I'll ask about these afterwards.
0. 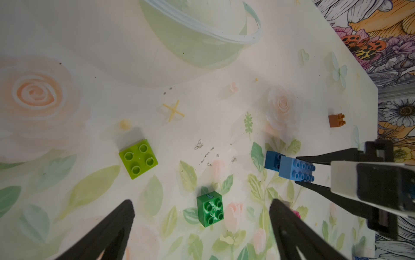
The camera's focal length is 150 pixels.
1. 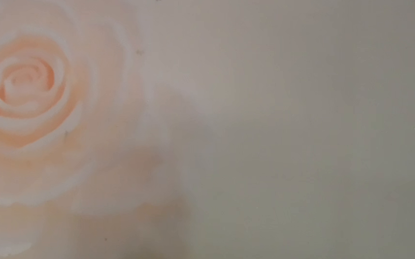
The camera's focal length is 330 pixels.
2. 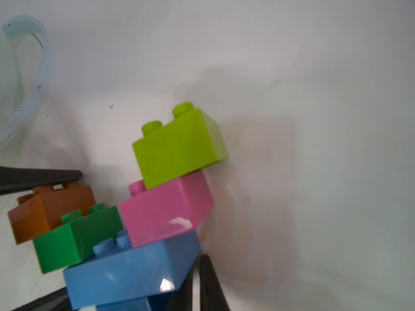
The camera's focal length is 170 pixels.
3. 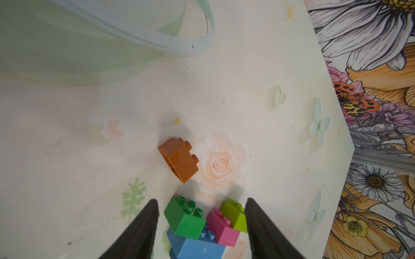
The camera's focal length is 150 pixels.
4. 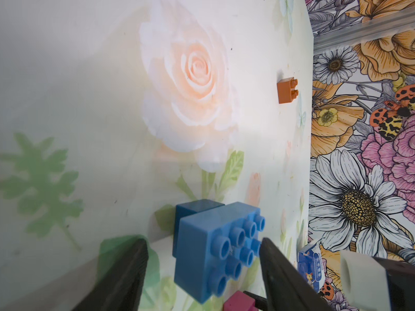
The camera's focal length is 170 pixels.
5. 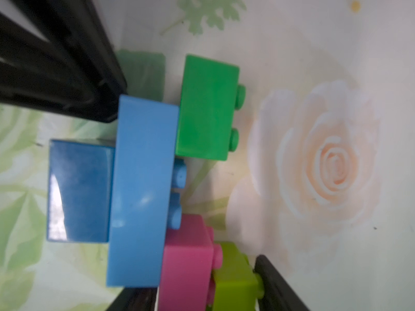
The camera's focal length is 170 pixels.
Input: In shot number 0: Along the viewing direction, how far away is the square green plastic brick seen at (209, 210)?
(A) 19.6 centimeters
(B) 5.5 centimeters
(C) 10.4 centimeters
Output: (A) 19.6 centimeters
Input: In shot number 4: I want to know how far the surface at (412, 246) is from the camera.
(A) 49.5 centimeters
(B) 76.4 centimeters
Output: (A) 49.5 centimeters
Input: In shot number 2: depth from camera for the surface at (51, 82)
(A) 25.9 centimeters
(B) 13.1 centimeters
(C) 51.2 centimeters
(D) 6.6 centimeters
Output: (B) 13.1 centimeters
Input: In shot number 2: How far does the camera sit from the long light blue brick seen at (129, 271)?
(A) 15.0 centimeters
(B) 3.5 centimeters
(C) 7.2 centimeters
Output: (C) 7.2 centimeters
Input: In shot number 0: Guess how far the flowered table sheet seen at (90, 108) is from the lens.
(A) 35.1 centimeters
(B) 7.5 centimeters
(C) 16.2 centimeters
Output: (C) 16.2 centimeters
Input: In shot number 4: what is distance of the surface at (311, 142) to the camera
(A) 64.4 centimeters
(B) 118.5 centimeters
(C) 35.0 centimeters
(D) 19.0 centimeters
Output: (A) 64.4 centimeters
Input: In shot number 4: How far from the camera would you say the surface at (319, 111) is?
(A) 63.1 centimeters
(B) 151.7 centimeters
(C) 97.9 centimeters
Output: (A) 63.1 centimeters
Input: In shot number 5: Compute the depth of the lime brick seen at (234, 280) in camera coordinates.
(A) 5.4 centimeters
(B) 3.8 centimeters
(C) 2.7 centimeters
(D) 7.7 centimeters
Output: (D) 7.7 centimeters
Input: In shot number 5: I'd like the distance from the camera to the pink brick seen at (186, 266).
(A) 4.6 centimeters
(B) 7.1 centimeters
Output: (B) 7.1 centimeters
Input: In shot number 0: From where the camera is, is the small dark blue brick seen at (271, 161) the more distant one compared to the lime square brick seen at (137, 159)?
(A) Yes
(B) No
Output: (A) Yes
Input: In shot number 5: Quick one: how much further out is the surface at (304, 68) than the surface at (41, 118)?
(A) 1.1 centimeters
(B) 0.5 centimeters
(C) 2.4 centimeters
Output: (C) 2.4 centimeters
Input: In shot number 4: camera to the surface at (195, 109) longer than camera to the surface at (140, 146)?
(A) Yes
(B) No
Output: (A) Yes
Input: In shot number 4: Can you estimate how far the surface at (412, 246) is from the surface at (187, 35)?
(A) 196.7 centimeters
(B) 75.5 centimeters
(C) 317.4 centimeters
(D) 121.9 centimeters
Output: (B) 75.5 centimeters
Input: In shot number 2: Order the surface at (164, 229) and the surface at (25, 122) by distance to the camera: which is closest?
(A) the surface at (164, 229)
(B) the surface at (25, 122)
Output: (A) the surface at (164, 229)
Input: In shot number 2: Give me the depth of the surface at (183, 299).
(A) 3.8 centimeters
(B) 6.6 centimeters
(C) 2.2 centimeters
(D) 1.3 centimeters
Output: (B) 6.6 centimeters
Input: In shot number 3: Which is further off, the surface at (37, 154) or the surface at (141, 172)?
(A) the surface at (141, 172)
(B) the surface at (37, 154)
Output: (A) the surface at (141, 172)
